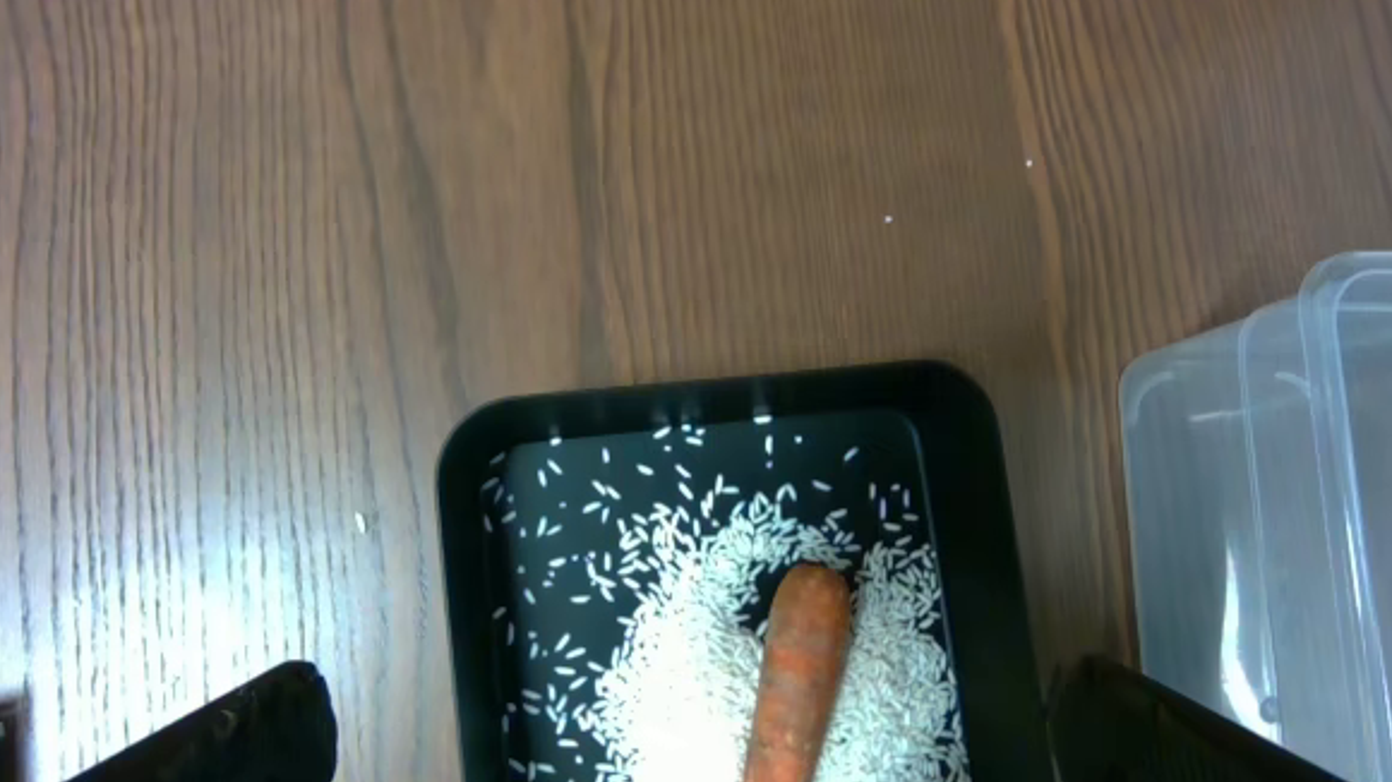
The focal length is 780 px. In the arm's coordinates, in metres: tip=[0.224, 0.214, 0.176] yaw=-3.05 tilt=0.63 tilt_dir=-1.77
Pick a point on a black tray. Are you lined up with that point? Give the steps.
Black tray: at (464, 545)
Spot straight below the gripper: (576, 595)
Error right in the image ≈ -0.038 m
Error up in the image ≈ 0.018 m
Image right, in the arm's axes = (cos(yaw), sin(yaw)) = (cos(-3.05), sin(-3.05)) = (-0.996, -0.091)
Image up, in the arm's axes = (-sin(yaw), cos(yaw)) = (0.091, -0.996)
Move = error right × image right + error up × image up = -0.038 × (-0.996, -0.091) + 0.018 × (0.091, -0.996) = (0.039, -0.014) m
Goal = tip + move = (0.224, 0.214) + (0.039, -0.014) = (0.263, 0.200) m
Distance to move = √(0.039² + (-0.014)²) = 0.041 m
Lined up (within 0.02 m)? 0.041 ≥ 0.02, so no
